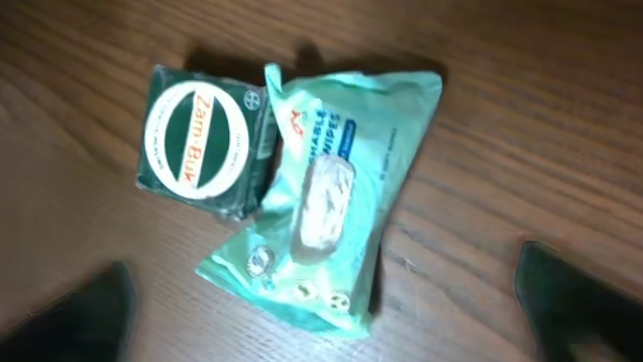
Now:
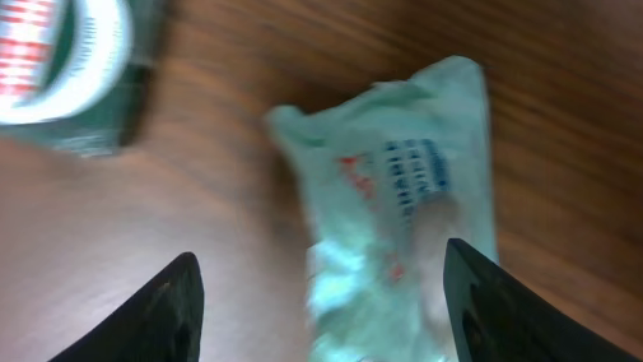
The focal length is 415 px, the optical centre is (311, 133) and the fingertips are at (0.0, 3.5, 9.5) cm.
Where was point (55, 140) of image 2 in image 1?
[213, 208]
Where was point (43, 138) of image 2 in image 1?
[208, 207]
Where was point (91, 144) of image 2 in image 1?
[231, 210]
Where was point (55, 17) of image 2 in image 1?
[205, 130]
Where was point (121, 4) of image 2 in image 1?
[242, 122]
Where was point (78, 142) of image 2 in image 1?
[224, 209]
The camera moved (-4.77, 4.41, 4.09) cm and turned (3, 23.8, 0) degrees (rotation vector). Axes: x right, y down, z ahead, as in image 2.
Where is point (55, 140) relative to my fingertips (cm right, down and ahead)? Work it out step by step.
Same point in image 1: (213, 208)
Lens distortion: small
Corrected for the turn = (213, 208) rotated by (-3, -23.8, 0) degrees = (-6, 250)
Disparity in y = 250 − 140 = 110 px
Pixels from centre = 250 − 133 = 117 px
Depth = (focal length × move down − pixels from centre × move ahead) / disparity = (415 × 4.41 − 117 × 4.09) / 110 = (1830.15 − 478.53) / 110 = 1351.62 / 110 = 12.3 cm
Right of the camera = (x − centre x) × depth / focal length = (55 − 311) × 12.3 / 415 = -7.6 cm
Down from the camera = (y − centre y) × depth / focal length = (140 − 133) × 12.3 / 415 = 0.2 cm
Offset = (right, down, depth) − fingertips = (-7.6, 0.2, 12.3) − (0.0, 3.5, 9.5) = (-7.6, -3.3, 2.8) cm
Would the fingertips close on that exact spot? no
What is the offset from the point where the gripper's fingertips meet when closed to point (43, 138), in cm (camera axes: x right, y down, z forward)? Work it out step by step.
Same point in image 1: (208, 207)
Lens distortion: small
Corrected for the turn = (208, 207) rotated by (-3, -23.8, 0) degrees = (-13, 250)
Disparity in y = 250 − 138 = 112 px
Pixels from centre = 250 − 133 = 117 px
Depth = (focal length × move down − pixels from centre × move ahead) / disparity = (415 × 4.41 − 117 × 4.09) / 112 = (1830.15 − 478.53) / 112 = 1351.62 / 112 = 12.1 cm
Right of the camera = (x − centre x) × depth / focal length = (43 − 311) × 12.1 / 415 = -7.8 cm
Down from the camera = (y − centre y) × depth / focal length = (138 − 133) × 12.1 / 415 = 0.1 cm
Offset = (right, down, depth) − fingertips = (-7.8, 0.1, 12.1) − (0.0, 3.5, 9.5) = (-7.8, -3.4, 2.6) cm
Would the fingertips close on that exact spot? no
